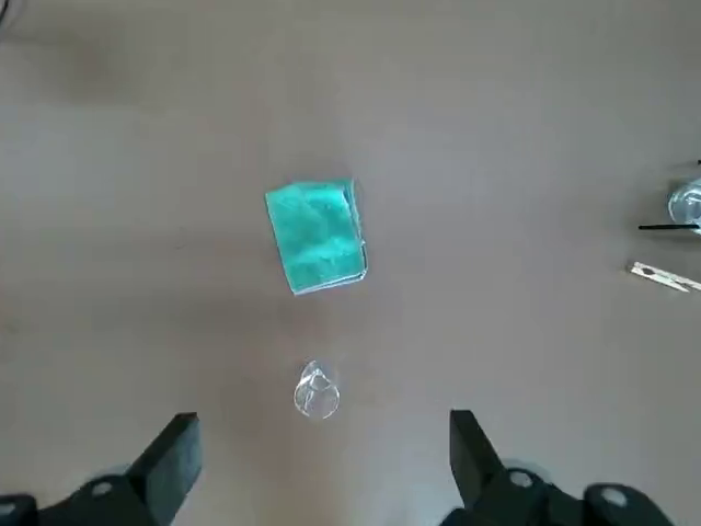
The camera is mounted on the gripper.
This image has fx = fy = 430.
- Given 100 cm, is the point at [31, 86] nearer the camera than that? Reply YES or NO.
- YES.
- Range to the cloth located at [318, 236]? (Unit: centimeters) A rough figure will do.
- Roughly 58 cm.
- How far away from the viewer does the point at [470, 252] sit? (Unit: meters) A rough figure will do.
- Roughly 0.60 m.
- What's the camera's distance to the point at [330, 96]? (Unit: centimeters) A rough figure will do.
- Roughly 57 cm.
